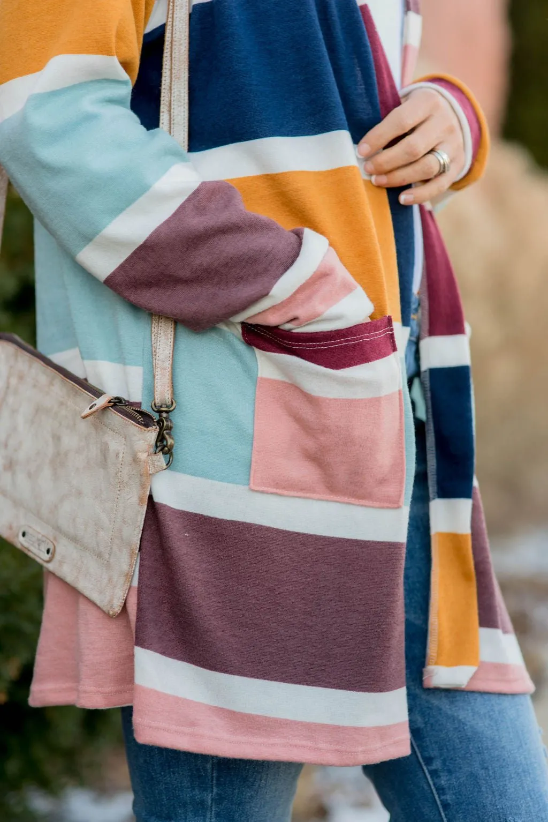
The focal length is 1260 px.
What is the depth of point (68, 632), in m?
1.287
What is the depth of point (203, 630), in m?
1.169
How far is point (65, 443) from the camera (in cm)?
125.9
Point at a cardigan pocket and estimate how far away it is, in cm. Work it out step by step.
Location: (329, 413)
Endpoints: (311, 333), (349, 502)
Span in pixels = √((349 − 311)² + (502 − 333)²) = 173 px
Actual span ≈ 16.0 cm
Depth = focal length × actual span ÷ span in pixels = 1260 × 16.0 ÷ 173 = 116.5 cm
